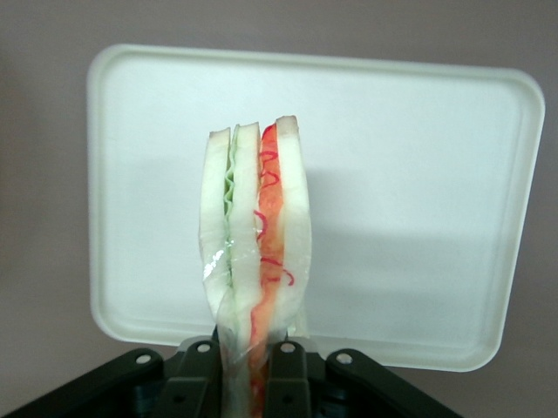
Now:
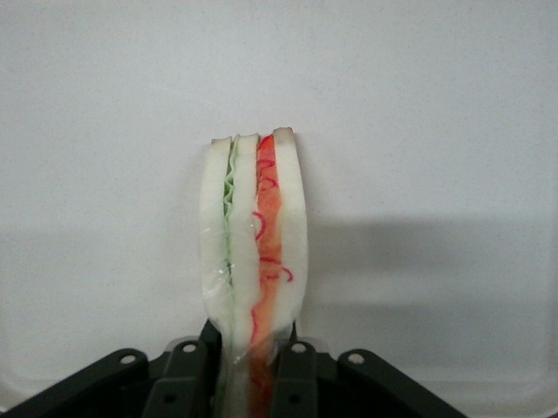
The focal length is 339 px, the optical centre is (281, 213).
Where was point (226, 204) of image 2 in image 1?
moved
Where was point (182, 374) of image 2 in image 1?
on the gripper
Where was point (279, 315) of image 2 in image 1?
moved
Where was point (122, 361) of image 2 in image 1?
on the gripper
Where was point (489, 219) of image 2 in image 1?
[453, 241]
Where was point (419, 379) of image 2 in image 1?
[397, 341]
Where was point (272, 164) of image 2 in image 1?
moved
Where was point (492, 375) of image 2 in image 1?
[444, 342]
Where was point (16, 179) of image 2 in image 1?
[141, 180]
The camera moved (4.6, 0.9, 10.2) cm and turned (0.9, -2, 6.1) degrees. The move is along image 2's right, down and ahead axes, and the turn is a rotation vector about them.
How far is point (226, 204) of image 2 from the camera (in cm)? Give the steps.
Match in image 1: it moved, so can't triangulate
Estimated depth: about 14.5 cm
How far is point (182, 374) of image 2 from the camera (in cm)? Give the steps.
Match in image 1: it moves with the camera, so can't triangulate
Estimated depth: about 10.3 cm
